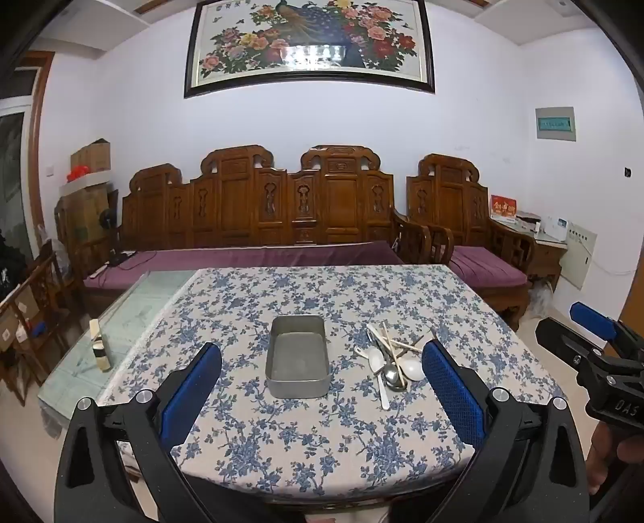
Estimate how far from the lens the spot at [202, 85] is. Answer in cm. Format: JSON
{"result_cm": 123.4}
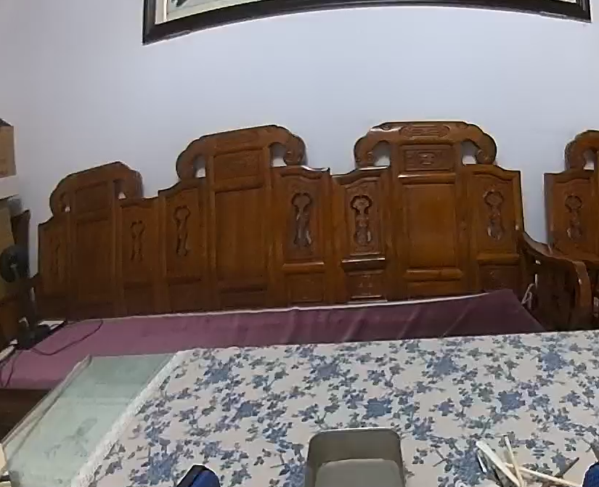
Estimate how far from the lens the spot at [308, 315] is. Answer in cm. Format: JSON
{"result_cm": 150.8}
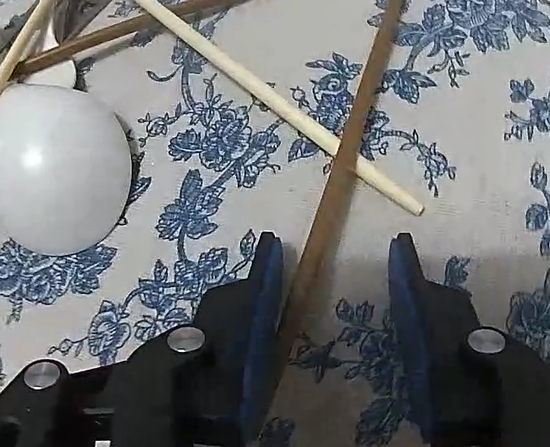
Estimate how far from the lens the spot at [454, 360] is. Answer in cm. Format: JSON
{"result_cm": 7.8}
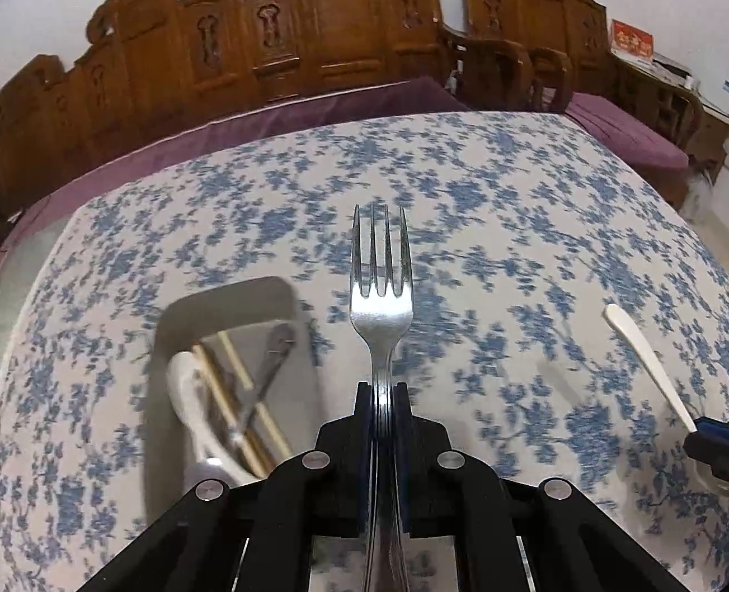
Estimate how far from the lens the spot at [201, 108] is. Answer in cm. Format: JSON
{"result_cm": 99.4}
